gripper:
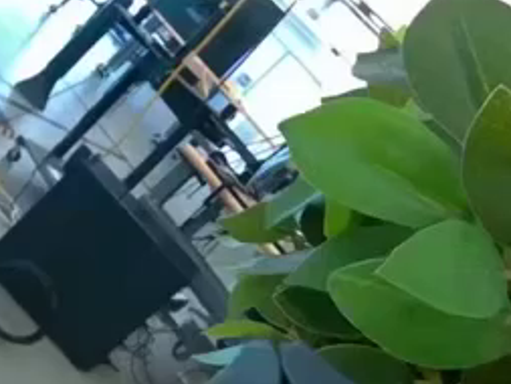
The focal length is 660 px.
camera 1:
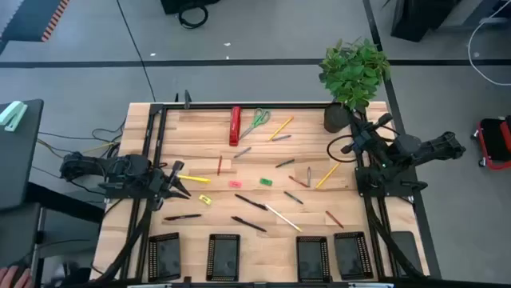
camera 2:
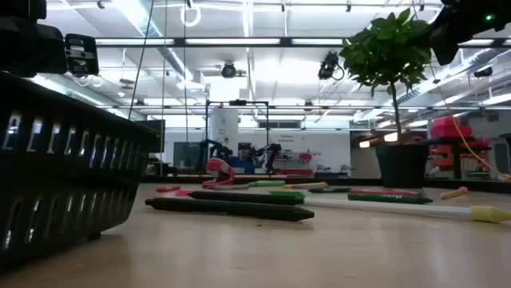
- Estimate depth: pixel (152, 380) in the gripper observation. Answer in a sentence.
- I'd estimate 2.8m.
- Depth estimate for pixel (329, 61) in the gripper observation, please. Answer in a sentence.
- Pixel (329, 61) in the gripper observation sits about 3.7m away.
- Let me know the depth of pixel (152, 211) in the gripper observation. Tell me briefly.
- About 2.5m.
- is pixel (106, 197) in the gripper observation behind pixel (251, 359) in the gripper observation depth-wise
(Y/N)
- Y.
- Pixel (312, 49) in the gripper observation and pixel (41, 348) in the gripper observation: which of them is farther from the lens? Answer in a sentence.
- Pixel (312, 49) in the gripper observation is more distant.
